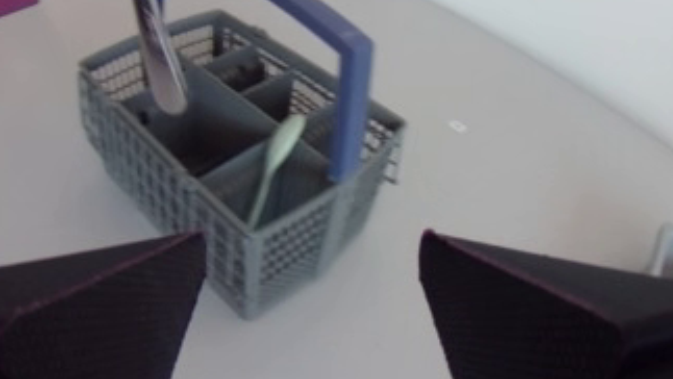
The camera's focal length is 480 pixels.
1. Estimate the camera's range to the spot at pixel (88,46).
Approx. 21.1 in
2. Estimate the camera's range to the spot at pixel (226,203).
Approx. 11.9 in
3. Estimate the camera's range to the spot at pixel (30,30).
Approx. 21.5 in
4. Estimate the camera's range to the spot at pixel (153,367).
Approx. 3.2 in
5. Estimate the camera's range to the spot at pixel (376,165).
Approx. 12.5 in
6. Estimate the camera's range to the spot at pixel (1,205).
Approx. 14.0 in
